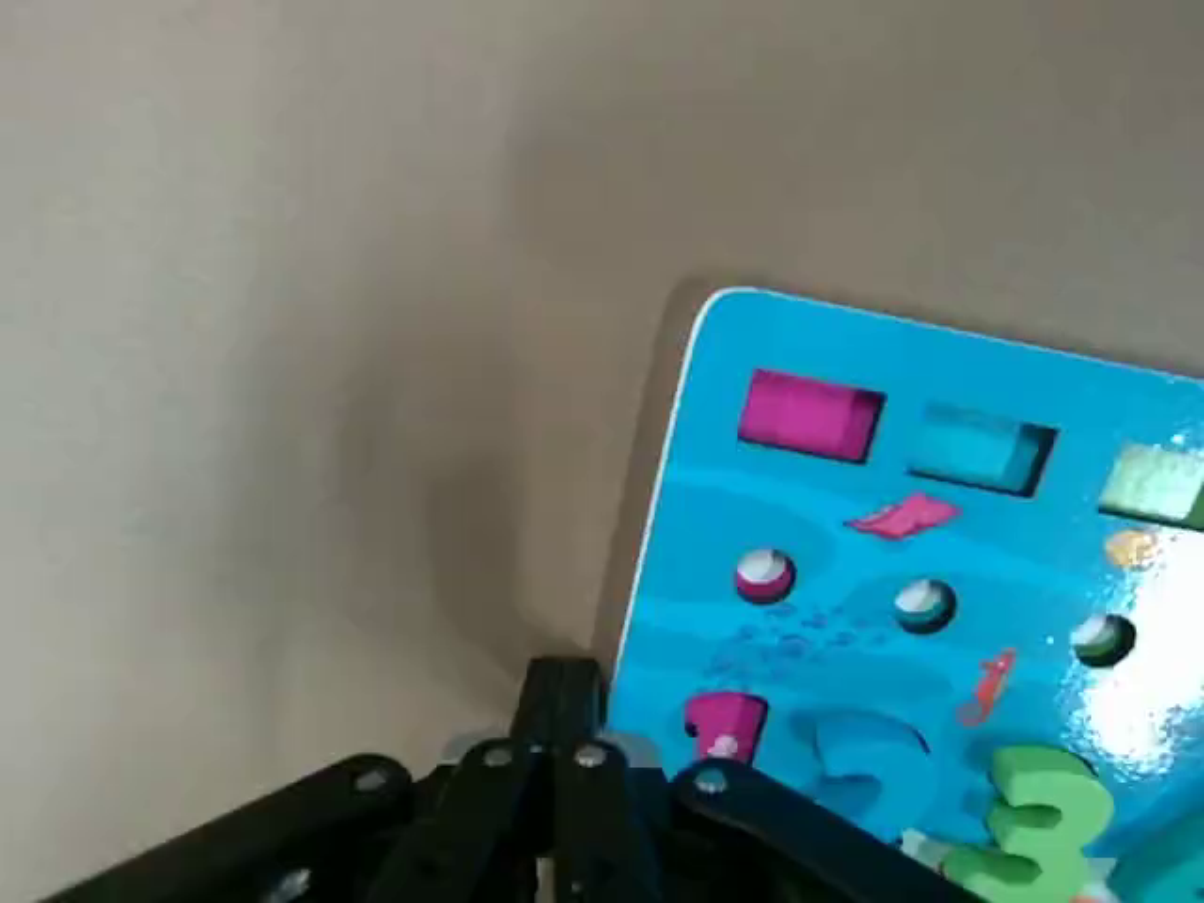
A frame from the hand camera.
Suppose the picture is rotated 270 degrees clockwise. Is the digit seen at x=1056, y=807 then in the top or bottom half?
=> top
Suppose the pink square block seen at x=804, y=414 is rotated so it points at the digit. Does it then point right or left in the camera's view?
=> right
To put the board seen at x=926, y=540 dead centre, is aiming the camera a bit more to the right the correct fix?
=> yes
